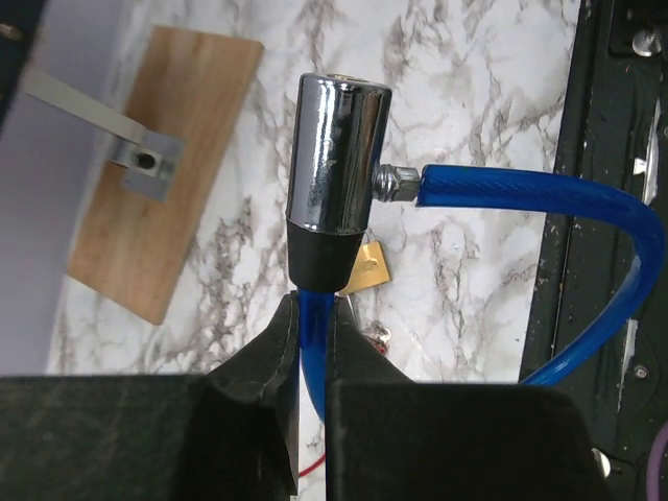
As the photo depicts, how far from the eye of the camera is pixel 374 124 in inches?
3.98

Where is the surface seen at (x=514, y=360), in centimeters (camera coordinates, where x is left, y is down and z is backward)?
(-18.9, 11.2, -43.4)

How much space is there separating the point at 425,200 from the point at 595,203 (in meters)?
0.049

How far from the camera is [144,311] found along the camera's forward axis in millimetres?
606

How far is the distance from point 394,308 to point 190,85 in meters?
0.459

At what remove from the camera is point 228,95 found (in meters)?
0.597

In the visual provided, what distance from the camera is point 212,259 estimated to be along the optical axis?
0.588 metres

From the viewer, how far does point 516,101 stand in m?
0.464

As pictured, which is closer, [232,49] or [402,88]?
[402,88]

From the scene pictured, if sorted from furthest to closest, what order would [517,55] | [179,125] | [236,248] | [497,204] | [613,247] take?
1. [179,125]
2. [236,248]
3. [517,55]
4. [613,247]
5. [497,204]

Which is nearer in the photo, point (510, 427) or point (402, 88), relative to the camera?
point (510, 427)

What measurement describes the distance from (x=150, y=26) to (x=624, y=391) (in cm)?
84.8

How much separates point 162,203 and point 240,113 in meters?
0.180

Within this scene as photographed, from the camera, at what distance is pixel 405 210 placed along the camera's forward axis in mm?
495

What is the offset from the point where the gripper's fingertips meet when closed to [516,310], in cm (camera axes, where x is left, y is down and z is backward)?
(-20.0, 4.0, -29.0)

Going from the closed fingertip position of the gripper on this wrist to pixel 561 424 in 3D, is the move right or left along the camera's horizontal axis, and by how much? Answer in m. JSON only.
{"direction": "right", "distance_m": 0.023}

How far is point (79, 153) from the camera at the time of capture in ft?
2.239

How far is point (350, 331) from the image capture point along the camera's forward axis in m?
0.106

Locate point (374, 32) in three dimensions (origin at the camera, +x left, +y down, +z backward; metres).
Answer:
(-0.049, -0.295, -0.537)

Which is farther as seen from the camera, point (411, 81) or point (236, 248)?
point (236, 248)

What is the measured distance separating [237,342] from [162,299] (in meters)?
0.139

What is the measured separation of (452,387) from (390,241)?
46.9cm

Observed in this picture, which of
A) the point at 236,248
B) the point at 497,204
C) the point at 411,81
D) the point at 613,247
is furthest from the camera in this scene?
the point at 236,248

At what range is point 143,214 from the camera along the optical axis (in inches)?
24.72

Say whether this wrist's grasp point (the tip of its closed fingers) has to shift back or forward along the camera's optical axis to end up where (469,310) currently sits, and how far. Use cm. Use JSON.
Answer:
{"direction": "forward", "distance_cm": 30.7}

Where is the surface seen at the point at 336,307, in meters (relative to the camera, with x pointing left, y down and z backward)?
(0.000, 0.016, -0.128)

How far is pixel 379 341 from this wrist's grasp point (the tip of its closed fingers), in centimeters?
35.4
